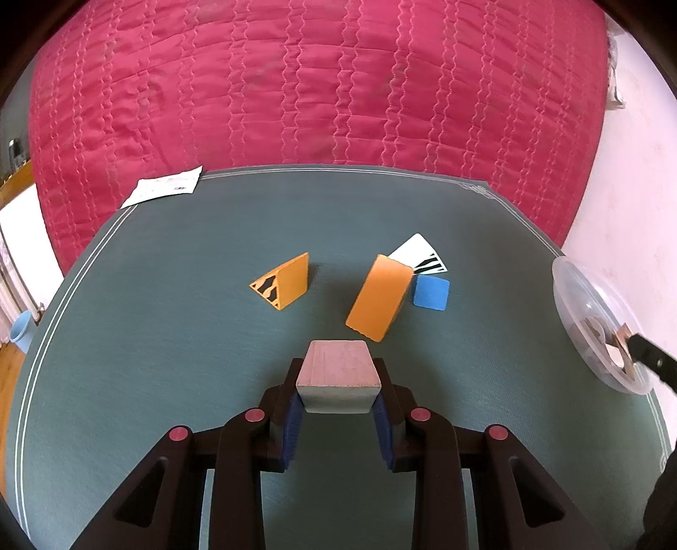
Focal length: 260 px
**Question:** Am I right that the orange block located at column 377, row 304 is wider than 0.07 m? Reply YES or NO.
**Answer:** NO

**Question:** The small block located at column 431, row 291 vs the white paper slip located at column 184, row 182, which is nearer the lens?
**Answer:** small block

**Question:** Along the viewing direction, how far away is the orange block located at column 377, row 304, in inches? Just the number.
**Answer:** 7.4

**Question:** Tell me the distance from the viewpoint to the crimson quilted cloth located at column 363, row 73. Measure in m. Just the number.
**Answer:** 0.348

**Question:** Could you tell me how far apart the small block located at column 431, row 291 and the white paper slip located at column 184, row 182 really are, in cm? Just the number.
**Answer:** 42.7

